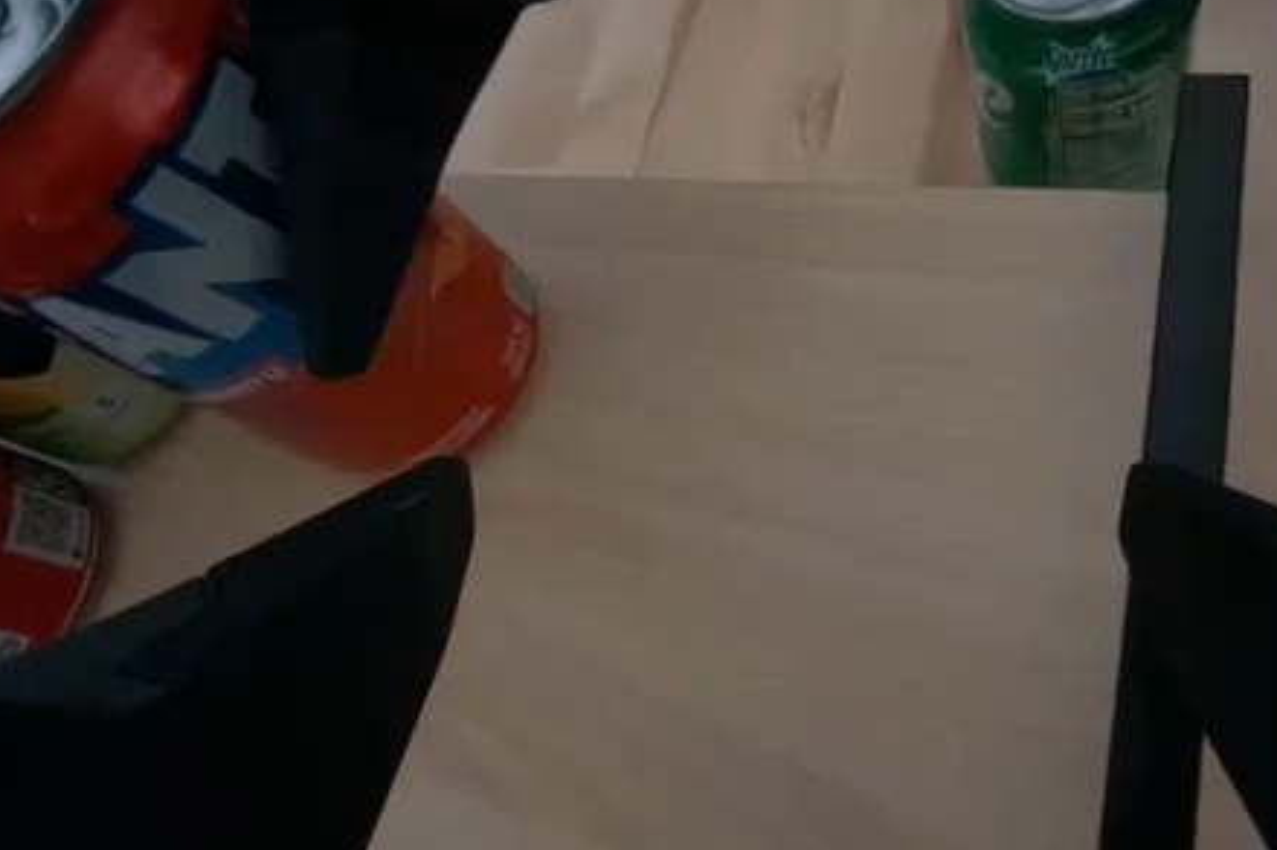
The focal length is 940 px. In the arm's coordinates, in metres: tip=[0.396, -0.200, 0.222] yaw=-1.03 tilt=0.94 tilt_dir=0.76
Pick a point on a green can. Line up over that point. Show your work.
Green can: pixel (1083, 1)
Spot straight below the gripper: (894, 654)
Gap right in the image ≈ 0.066 m
Gap up in the image ≈ 0.167 m
Image right, in the arm's axes = (cos(yaw), sin(yaw)) = (cos(-1.03), sin(-1.03)) = (0.515, -0.857)
Image up, in the arm's axes = (-sin(yaw), cos(yaw)) = (0.857, 0.515)
Move = gap right · image right + gap up · image up = 0.066 · (0.515, -0.857) + 0.167 · (0.857, 0.515) = (0.177, 0.029) m
Goal = tip + move = (0.396, -0.200) + (0.177, 0.029) = (0.573, -0.171) m
Length of the move = √(0.177² + 0.029²) = 0.179 m
Lined up already (within 0.02 m)? 0.179 ≥ 0.02, so no
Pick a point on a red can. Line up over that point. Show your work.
Red can: pixel (47, 134)
Spot straight below the gripper: (894, 654)
Gap right in the image ≈ -0.096 m
Gap up in the image ≈ 0.052 m
Image right, in the arm's axes = (cos(yaw), sin(yaw)) = (cos(-1.03), sin(-1.03)) = (0.515, -0.857)
Image up, in the arm's axes = (-sin(yaw), cos(yaw)) = (0.857, 0.515)
Move = gap right · image right + gap up · image up = -0.096 · (0.515, -0.857) + 0.052 · (0.857, 0.515) = (-0.005, 0.109) m
Goal = tip + move = (0.396, -0.200) + (-0.005, 0.109) = (0.391, -0.091) m
Length of the move = √((-0.005)² + 0.109²) = 0.109 m
Lined up already (within 0.02 m)? 0.109 ≥ 0.02, so no
